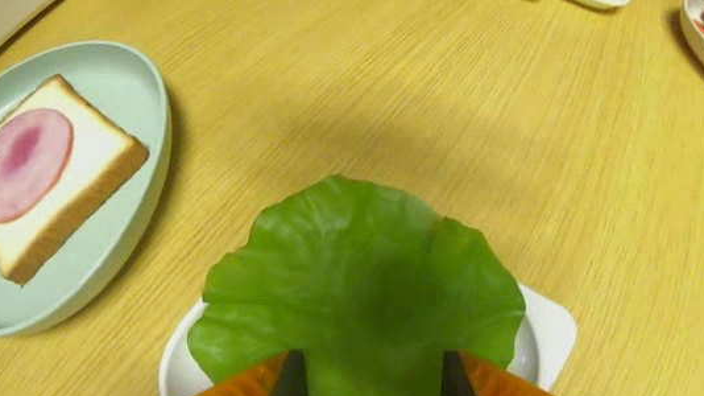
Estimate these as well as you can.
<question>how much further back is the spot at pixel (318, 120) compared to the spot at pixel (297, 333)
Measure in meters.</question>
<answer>approx. 0.081 metres</answer>
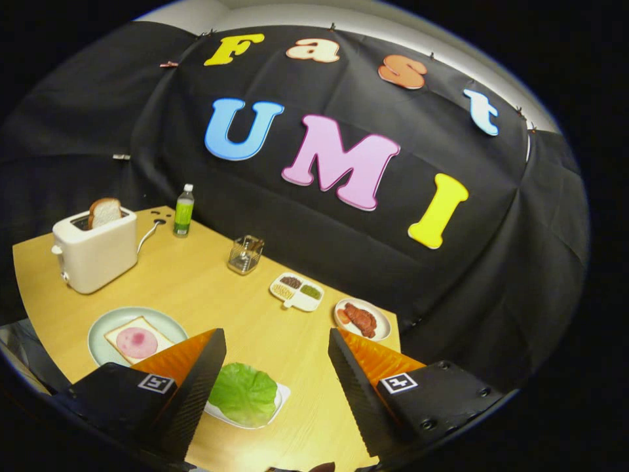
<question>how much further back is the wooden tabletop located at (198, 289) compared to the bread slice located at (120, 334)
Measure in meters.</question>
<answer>approx. 0.261 metres</answer>
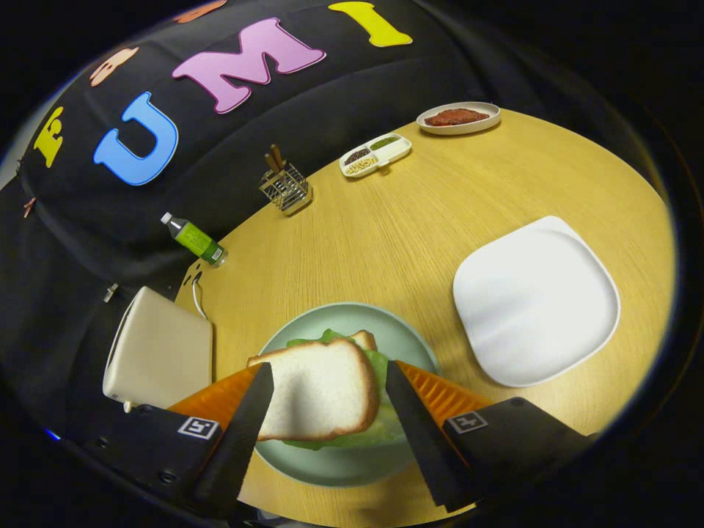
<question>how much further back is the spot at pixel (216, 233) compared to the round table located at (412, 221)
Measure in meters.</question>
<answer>approx. 0.444 metres</answer>
